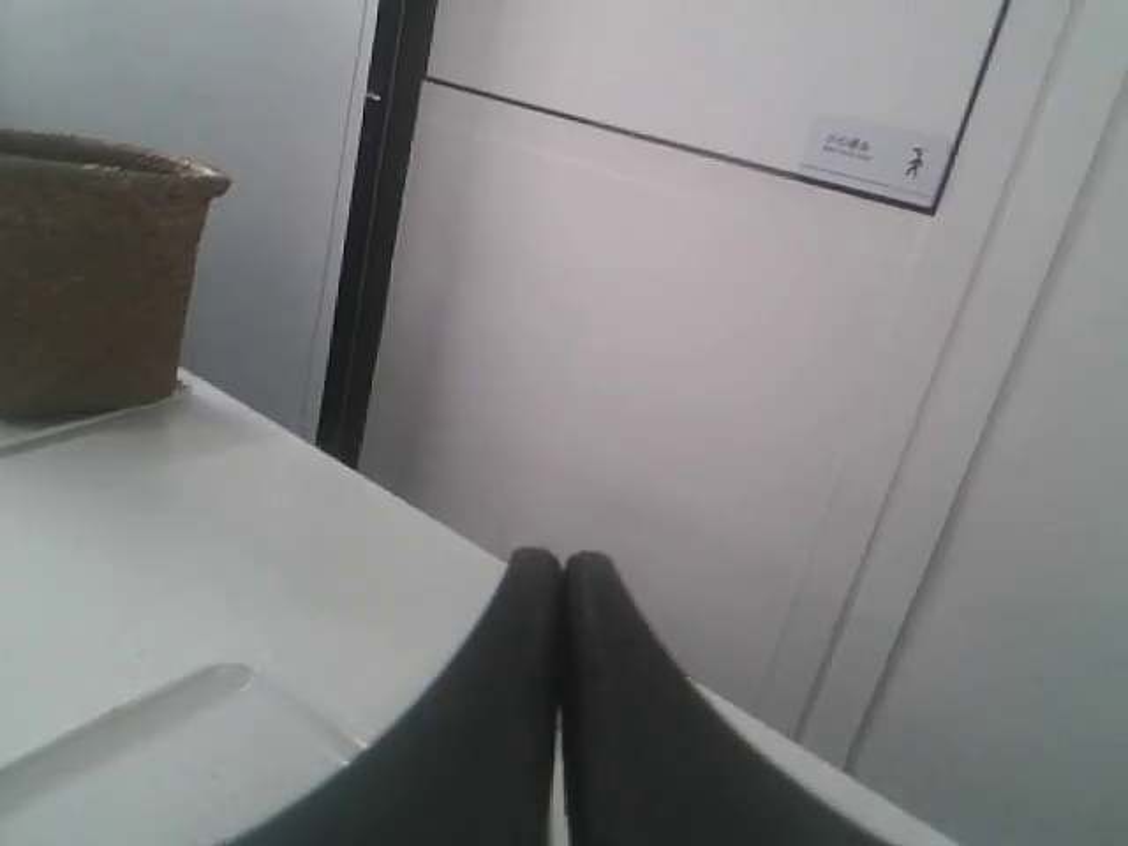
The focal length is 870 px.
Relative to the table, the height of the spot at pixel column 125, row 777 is 0mm.
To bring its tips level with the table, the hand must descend 325mm.
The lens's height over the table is 389mm.
